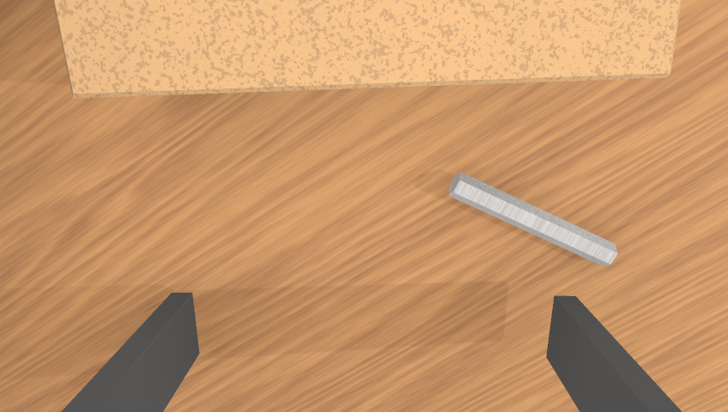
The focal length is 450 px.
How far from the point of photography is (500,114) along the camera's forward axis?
120 mm

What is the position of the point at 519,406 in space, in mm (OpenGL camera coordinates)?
(50, -65, -146)

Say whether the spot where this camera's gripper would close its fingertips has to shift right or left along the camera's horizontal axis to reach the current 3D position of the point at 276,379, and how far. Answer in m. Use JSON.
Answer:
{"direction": "left", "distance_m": 0.030}

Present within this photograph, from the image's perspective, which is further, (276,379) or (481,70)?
(276,379)

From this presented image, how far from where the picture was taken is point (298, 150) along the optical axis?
4.78 inches

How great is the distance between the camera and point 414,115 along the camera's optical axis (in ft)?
0.393

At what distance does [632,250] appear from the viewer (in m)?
0.132

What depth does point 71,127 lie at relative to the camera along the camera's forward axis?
118 mm

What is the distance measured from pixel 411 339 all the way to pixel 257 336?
0.153ft

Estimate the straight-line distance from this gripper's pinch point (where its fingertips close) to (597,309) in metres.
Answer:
0.069

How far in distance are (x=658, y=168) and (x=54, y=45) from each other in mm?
162

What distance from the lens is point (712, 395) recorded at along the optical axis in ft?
0.482

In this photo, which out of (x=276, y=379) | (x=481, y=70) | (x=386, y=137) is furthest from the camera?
(x=276, y=379)

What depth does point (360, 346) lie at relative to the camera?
0.455 ft

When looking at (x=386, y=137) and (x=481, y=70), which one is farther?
(x=386, y=137)

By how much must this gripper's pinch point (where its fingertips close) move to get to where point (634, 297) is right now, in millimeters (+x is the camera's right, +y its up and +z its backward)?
(79, 6, -7)

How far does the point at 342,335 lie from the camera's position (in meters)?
0.137

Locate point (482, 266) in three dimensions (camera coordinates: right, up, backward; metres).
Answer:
(0.034, -0.018, -0.132)

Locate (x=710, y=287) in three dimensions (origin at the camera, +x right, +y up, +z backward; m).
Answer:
(0.104, -0.024, -0.136)

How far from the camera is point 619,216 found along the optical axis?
0.423 feet

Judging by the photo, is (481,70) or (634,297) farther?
(634,297)

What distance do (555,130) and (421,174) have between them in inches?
1.48

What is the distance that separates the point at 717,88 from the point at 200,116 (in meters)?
0.136

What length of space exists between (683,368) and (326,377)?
0.372ft

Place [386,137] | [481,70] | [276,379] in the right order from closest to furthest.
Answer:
[481,70], [386,137], [276,379]

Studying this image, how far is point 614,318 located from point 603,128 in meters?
0.059
